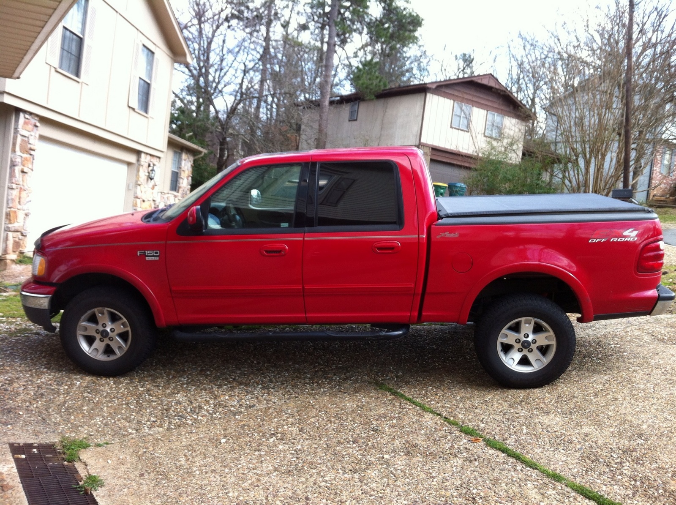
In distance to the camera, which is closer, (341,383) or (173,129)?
(341,383)

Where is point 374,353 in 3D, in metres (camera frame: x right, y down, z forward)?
(0.38, 1.04, 6.04)

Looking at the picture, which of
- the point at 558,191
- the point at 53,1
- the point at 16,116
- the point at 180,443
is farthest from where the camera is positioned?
the point at 558,191

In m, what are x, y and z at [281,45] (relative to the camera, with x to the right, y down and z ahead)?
(-2.58, -9.46, 26.98)

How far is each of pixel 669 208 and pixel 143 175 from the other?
866 inches

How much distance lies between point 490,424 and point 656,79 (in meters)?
14.9

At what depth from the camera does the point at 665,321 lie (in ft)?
23.4

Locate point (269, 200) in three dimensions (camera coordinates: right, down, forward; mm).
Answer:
(-582, -437, 4992)

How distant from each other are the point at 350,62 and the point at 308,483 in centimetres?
2623

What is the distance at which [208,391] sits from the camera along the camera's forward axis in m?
5.03

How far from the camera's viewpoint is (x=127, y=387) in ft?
16.3

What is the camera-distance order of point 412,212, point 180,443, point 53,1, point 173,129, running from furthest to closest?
1. point 173,129
2. point 53,1
3. point 412,212
4. point 180,443

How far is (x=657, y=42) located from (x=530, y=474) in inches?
603

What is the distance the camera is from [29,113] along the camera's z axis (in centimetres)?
1031

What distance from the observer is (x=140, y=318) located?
499 cm

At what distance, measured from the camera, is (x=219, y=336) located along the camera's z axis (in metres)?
4.93

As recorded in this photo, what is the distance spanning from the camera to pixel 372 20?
25.9 metres

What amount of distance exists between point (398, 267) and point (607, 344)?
286 centimetres

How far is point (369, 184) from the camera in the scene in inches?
196

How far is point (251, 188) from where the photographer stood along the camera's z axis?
500 cm

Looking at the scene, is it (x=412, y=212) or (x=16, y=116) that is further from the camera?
(x=16, y=116)

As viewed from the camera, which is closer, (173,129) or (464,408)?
(464,408)

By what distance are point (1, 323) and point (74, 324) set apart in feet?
7.78
